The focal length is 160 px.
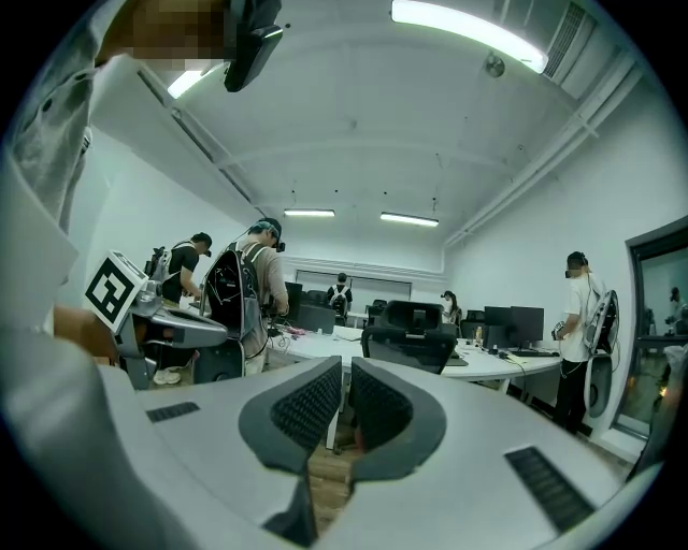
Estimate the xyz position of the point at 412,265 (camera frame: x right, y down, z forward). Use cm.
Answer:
(182.1, -25.7, 425.0)

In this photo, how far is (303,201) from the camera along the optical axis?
3.945m

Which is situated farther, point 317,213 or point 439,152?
point 317,213

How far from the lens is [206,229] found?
2.798m

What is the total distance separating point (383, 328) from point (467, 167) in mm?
3041

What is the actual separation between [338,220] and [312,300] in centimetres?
293.0

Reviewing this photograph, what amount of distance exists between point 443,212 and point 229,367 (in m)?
4.520

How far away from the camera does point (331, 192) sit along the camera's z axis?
11.642 ft

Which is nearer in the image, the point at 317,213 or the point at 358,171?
the point at 358,171

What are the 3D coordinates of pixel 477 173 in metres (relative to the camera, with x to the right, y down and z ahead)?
(2.288, -1.766, 2.070)

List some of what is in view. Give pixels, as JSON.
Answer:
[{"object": "white bench", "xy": [489, 365]}]

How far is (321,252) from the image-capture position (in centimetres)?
463.3

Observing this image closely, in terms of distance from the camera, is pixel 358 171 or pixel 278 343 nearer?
pixel 278 343

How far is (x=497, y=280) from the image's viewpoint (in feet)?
7.256

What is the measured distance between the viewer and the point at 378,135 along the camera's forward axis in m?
1.940

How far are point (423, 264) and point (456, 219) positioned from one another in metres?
1.466

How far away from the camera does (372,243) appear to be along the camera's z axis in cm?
445.6

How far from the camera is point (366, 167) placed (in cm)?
263.8
